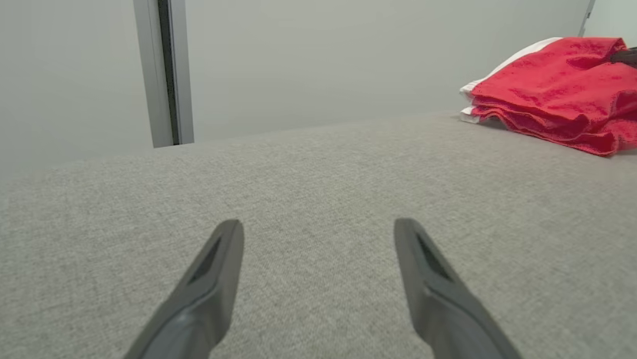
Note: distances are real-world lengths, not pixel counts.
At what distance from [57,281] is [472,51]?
901 millimetres

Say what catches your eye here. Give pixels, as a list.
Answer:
- white band (526,55)

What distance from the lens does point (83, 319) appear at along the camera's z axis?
0.398ft

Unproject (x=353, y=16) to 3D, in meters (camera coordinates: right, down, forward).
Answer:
(0.061, -0.281, 0.664)

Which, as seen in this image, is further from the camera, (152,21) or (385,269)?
(152,21)

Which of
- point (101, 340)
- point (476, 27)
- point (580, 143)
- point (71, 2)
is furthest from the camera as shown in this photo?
point (476, 27)

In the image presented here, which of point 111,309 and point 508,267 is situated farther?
point 508,267

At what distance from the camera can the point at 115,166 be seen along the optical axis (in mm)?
231

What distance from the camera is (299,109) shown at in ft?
2.247

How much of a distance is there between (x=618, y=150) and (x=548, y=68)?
0.399 feet

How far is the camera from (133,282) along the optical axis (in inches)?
5.44

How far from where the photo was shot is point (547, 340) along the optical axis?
0.128m

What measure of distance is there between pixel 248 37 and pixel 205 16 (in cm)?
6.9

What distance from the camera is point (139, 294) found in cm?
13.3

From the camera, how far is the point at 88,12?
1.570 feet

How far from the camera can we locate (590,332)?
0.437 feet

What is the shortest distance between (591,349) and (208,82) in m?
0.568

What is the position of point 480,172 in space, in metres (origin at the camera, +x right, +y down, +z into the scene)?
(0.114, -0.005, 0.261)
